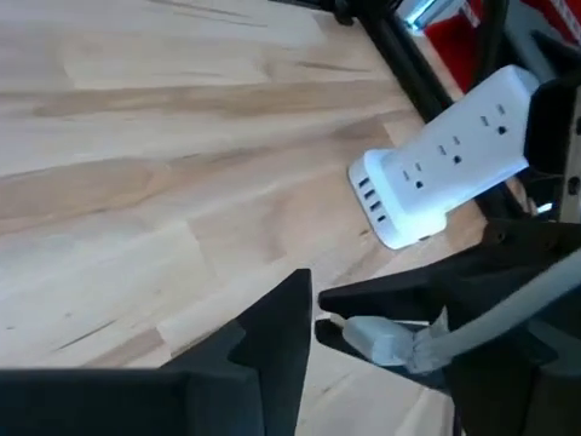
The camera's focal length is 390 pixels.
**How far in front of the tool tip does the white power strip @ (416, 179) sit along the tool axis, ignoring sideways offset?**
I'd say 20.0 cm.

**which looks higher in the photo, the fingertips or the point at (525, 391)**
In the photo, the fingertips appear higher than the point at (525, 391).

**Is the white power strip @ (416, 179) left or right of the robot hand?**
Pretty sure it's right.

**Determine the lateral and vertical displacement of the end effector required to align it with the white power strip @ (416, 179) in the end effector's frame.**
Move 5.2 cm to the right and 2.2 cm down.

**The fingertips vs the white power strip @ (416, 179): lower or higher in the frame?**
The fingertips are lower in the frame.

